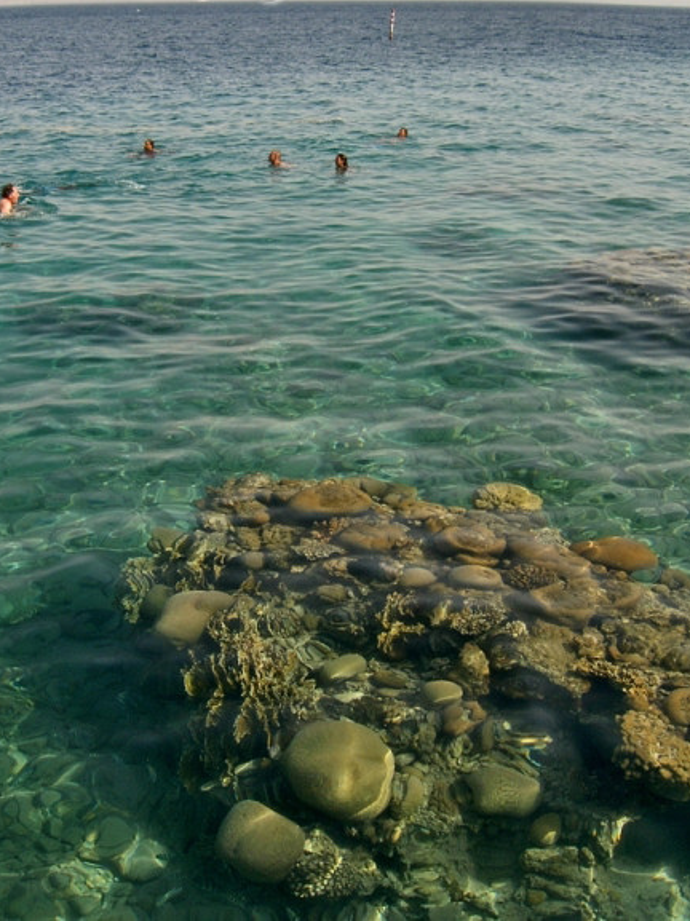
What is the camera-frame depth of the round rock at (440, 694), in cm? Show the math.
Edge pixels: (422, 692), (463, 692)
Real span across the line of sight ≈ 31.8 cm
Span in the image = 463 - 422 = 41 px
Focal length ≈ 830 px
Depth = focal length * real span / span in the image = 830 * 31.8 / 41 = 643.8 cm
